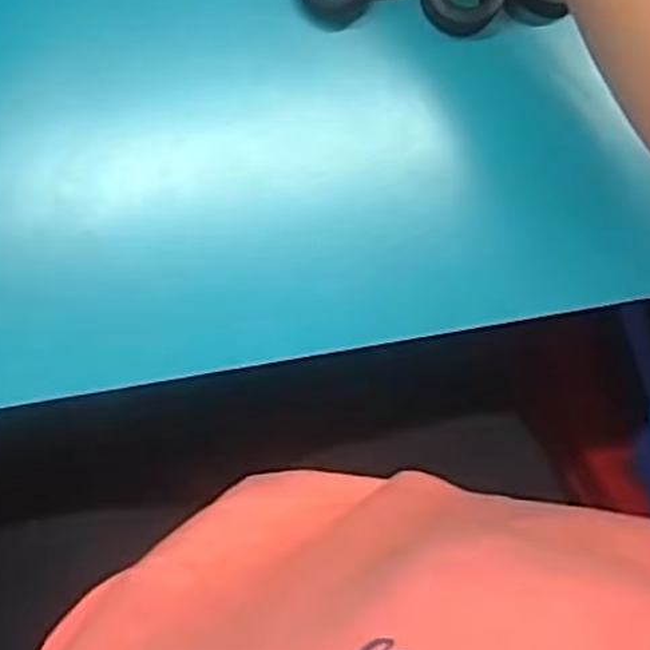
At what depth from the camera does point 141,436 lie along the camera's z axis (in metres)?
0.594

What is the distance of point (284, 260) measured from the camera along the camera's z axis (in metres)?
0.500

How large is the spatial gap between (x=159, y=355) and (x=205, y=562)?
12.4 cm

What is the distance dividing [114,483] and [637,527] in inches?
14.30

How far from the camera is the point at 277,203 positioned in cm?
49.9

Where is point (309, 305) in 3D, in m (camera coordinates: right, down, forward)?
(-0.011, -0.014, 0.502)

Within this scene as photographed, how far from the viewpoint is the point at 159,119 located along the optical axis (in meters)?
0.475

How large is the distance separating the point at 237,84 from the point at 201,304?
0.432 ft

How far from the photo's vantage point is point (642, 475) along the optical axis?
2.152ft

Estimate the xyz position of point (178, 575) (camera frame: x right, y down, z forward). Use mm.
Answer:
(-72, 115, 423)

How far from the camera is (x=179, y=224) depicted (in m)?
0.490

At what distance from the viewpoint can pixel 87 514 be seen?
59.0cm

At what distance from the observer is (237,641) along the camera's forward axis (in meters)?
0.336

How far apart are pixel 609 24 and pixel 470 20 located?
0.311ft

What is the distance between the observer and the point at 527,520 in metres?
0.358

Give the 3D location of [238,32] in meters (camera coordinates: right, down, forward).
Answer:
(-0.049, -0.169, 0.460)
